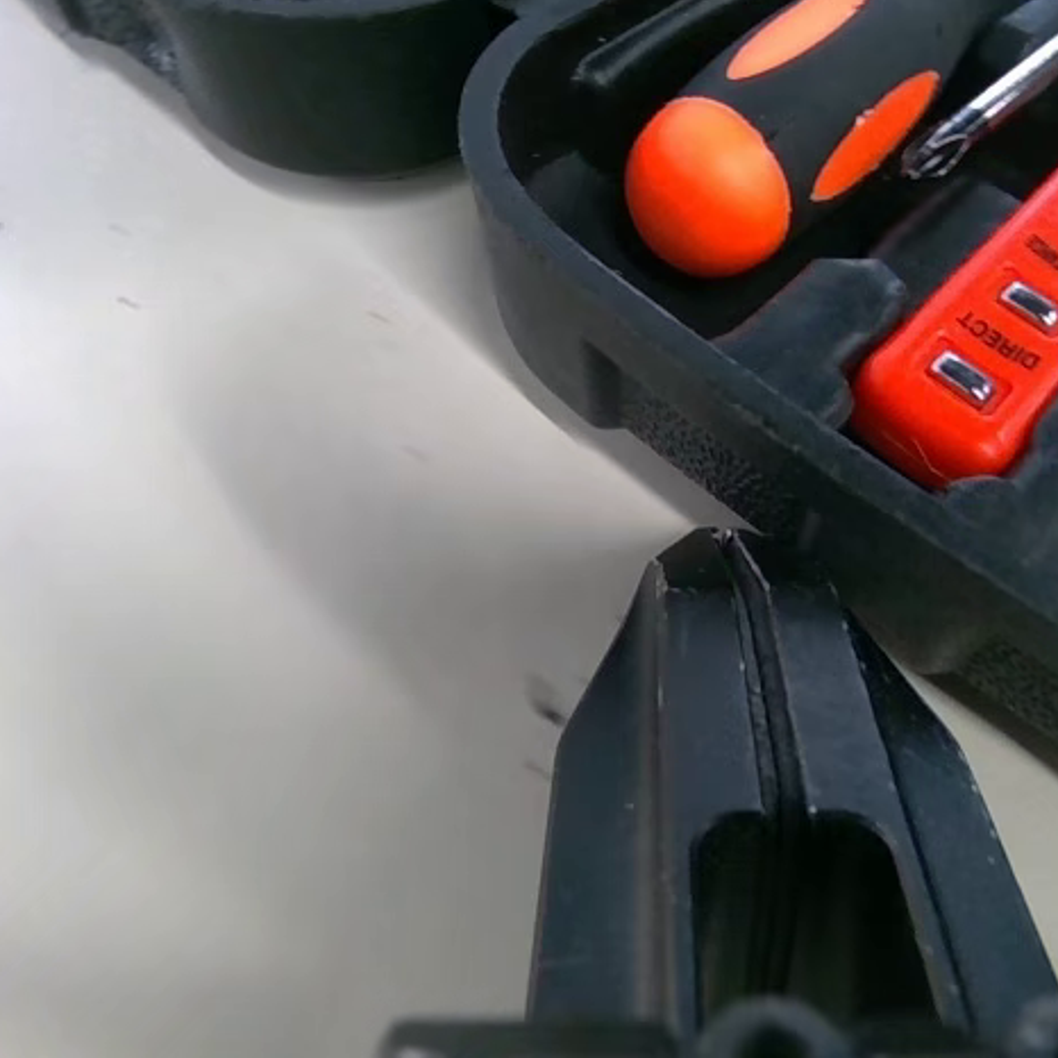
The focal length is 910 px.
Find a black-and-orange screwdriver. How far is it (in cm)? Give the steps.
Pixel: (800, 110)
Edge pixels: (768, 20), (886, 158)
Size in the image = √((886 − 768)² + (158 − 20)²) = 182 px
Actual size ≈ 2.2 cm
Depth = focal length × actual size ÷ size in the image = 910 × 2.2 ÷ 182 = 11.0 cm
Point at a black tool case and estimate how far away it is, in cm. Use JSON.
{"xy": [1002, 586], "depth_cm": 6.9}
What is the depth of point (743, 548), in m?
0.09
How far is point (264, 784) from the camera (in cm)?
8.9
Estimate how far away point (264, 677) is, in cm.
9.4
